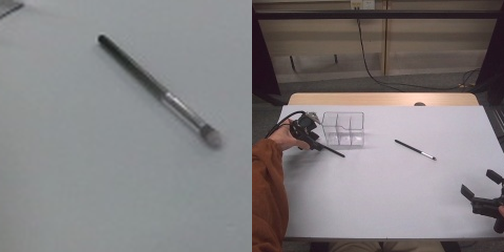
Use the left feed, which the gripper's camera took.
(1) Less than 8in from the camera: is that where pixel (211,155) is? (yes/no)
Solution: no
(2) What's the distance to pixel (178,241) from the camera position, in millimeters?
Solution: 216mm
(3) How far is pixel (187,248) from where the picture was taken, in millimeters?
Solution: 213mm
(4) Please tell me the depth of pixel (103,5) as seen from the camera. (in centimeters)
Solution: 43.5cm
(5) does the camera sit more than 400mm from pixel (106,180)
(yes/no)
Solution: no
